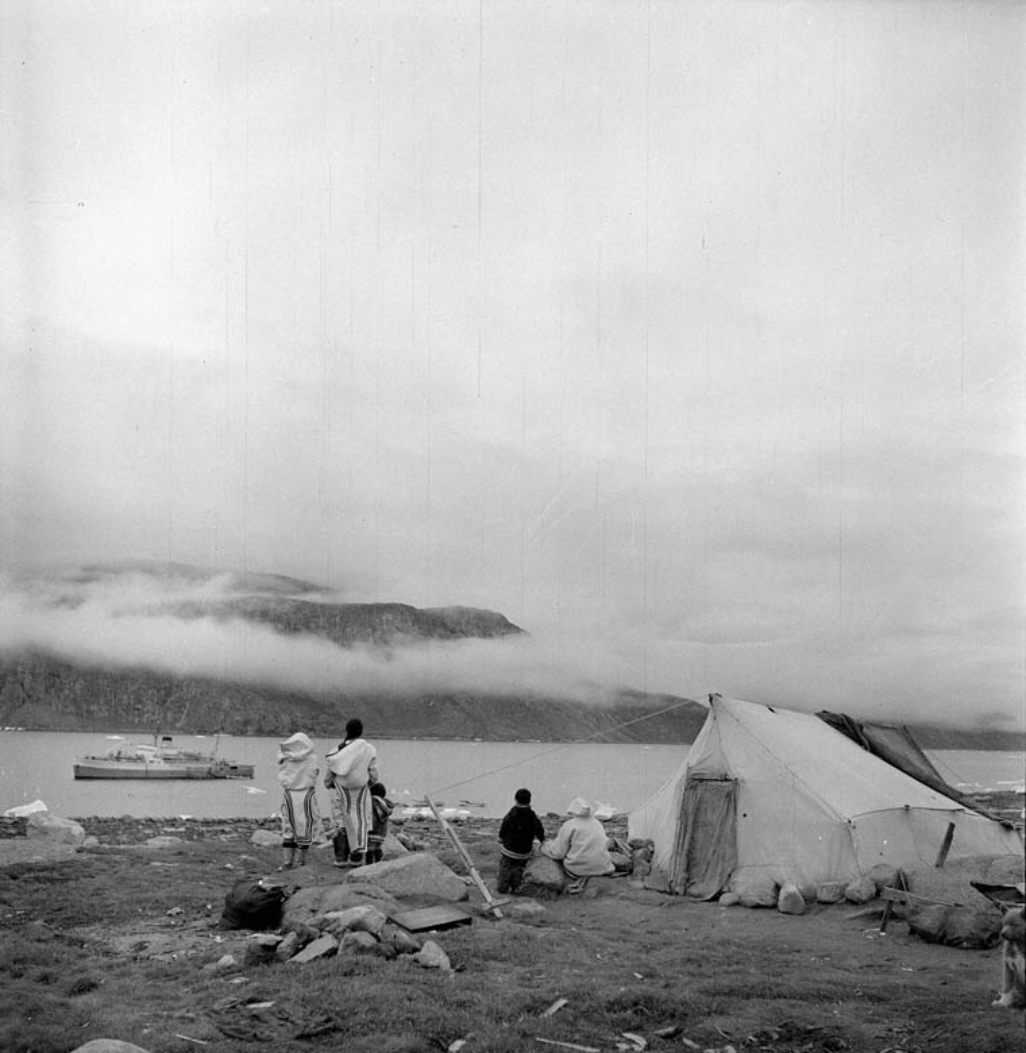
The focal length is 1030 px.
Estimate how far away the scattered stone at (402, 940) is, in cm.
910.9
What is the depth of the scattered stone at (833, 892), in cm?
1255.5
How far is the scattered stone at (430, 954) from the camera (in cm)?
875.8
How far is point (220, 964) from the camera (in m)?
8.80
